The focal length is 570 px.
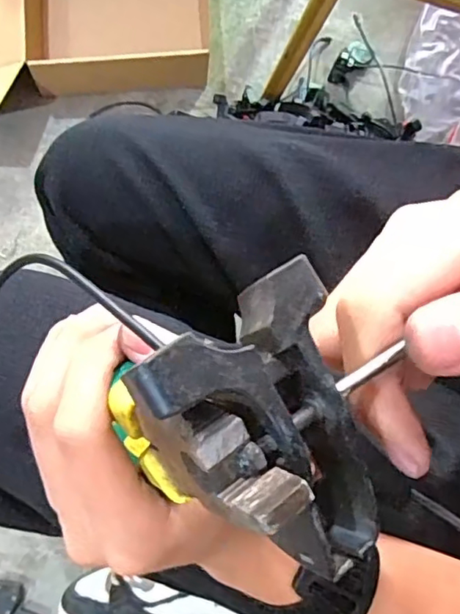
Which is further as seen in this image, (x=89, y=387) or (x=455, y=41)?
(x=455, y=41)

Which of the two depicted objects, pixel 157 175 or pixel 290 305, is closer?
pixel 290 305

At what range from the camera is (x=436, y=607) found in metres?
0.262

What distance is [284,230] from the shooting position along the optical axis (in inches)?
16.13

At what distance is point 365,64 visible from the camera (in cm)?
89.8

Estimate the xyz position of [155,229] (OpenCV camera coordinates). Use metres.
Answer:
(-0.059, -0.061, 0.436)

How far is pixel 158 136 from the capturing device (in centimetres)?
44.2

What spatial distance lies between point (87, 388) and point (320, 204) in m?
0.273

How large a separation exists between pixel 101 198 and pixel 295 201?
5.95 inches

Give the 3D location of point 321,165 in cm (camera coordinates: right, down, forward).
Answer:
(6.7, -10.5, 41.8)

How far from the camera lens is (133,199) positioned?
1.421ft

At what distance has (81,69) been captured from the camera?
797 mm

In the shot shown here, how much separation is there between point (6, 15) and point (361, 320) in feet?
2.822

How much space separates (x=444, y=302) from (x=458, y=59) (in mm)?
929

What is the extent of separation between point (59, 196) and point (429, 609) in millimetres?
372

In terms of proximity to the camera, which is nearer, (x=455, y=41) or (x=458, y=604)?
(x=458, y=604)

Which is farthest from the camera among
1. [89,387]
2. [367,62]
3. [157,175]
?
[367,62]

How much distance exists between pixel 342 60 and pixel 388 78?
8.0 centimetres

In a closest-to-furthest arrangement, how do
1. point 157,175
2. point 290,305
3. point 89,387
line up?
point 290,305 < point 89,387 < point 157,175

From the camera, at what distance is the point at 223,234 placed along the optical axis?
0.422 m

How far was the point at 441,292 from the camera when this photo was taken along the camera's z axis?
0.477 ft

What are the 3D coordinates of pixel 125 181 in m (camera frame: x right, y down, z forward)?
(-0.081, -0.098, 0.431)

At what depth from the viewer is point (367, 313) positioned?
144 millimetres
